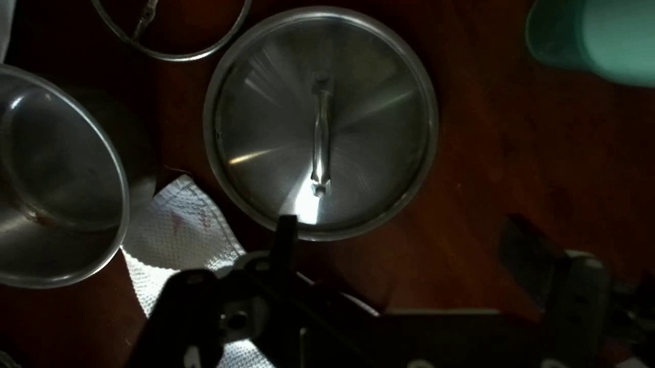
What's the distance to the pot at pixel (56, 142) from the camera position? 31.5cm
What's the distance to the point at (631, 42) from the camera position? 17.0cm
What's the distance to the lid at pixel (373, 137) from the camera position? 31.6cm
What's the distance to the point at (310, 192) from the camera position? 33.1cm
